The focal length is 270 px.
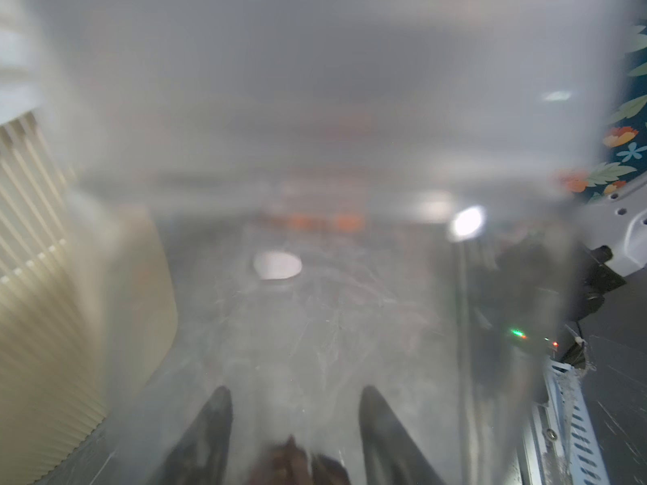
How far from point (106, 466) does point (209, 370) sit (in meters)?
0.108

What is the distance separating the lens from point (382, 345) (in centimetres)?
35.7

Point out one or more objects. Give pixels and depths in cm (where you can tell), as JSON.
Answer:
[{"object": "dried flower tea", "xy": [287, 459], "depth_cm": 25.5}, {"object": "narrower clear jar", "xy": [344, 169]}]

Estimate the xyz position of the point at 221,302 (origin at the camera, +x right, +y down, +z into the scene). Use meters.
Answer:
(-0.136, 0.075, 0.346)

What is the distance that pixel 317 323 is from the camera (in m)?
0.357

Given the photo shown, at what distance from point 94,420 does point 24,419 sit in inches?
2.77

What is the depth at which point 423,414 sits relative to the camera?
1.024 feet

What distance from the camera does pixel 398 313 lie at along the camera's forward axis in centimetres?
39.7

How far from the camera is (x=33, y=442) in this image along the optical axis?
7.66 inches

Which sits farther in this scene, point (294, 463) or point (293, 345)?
point (293, 345)

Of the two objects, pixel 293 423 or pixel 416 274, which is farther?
pixel 416 274

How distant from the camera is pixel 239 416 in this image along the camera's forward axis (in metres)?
0.269

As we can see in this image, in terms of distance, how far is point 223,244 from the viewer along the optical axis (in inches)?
16.16

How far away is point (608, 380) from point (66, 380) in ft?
2.043

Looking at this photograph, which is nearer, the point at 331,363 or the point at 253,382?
the point at 253,382

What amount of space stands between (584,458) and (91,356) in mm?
511

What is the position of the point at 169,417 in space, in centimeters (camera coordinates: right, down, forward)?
(-15.3, 16.2, 25.4)

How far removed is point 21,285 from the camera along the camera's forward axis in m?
0.136
